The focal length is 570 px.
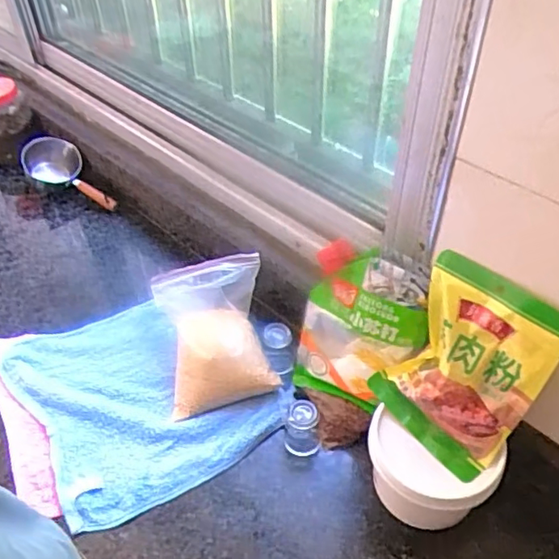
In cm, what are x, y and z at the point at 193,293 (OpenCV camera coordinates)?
(-11.0, 1.8, 72.7)

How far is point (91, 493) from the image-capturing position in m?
0.612

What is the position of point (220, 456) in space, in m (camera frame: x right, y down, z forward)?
(-0.066, 0.200, 0.643)

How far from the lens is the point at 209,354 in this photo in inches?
26.04

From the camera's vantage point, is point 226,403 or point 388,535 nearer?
point 388,535

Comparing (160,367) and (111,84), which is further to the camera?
(111,84)

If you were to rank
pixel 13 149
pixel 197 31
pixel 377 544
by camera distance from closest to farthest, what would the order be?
pixel 377 544 → pixel 13 149 → pixel 197 31

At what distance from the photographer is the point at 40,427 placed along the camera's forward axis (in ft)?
2.205

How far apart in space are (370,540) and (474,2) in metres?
0.497

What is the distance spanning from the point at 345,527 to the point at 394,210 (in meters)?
0.345

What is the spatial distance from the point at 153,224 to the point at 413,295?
0.511 m

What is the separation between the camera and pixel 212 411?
66.7 cm

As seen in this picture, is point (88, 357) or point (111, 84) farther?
point (111, 84)

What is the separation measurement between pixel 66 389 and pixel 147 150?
1.332 feet

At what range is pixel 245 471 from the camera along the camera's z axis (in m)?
0.638

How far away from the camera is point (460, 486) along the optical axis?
20.57 inches

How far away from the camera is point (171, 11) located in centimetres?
119.0

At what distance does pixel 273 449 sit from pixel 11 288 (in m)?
0.467

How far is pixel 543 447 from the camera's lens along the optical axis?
1.893 feet

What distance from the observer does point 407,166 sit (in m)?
0.581

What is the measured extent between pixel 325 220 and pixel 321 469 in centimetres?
30.2

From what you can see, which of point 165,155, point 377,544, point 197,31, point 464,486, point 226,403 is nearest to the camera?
point 464,486

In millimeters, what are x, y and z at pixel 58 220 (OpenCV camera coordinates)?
(-379, -101, 978)
